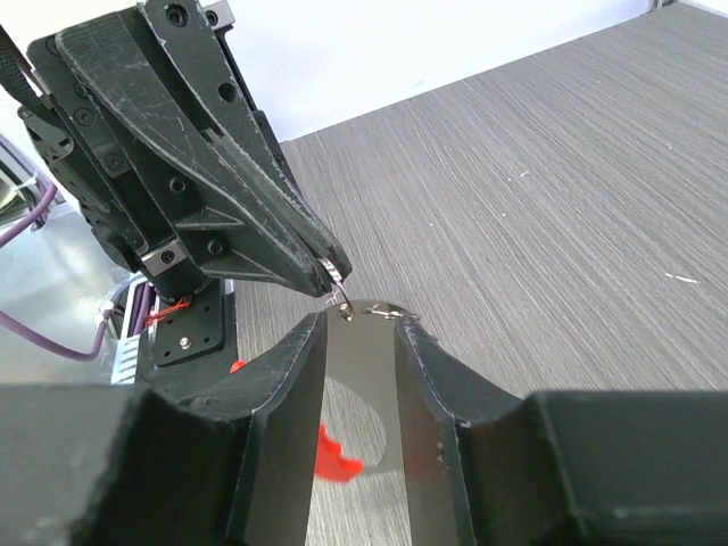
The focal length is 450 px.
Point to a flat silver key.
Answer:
(375,375)

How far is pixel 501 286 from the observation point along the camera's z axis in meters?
0.39

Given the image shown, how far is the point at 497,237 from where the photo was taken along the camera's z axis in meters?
0.43

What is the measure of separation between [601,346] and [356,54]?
20.51 inches

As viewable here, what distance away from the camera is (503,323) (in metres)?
0.36

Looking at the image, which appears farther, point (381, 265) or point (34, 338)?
point (381, 265)

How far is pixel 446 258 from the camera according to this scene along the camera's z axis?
0.42m

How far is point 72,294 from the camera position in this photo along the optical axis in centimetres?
52.8

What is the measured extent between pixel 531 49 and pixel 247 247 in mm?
702

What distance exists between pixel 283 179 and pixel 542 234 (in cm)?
32.5

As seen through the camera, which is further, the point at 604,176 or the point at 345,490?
the point at 604,176

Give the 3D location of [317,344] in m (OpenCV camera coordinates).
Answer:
(-0.013, 0.020, 0.124)

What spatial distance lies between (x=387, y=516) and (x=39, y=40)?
0.30 meters

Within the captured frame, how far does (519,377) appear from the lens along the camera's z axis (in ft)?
1.08

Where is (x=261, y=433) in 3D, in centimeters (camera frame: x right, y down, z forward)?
(-1.4, 2.2, 6.1)

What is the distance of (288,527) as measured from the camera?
3.31 inches

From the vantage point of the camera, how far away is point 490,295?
0.39 metres

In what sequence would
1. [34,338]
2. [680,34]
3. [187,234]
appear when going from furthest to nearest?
[680,34] > [34,338] > [187,234]
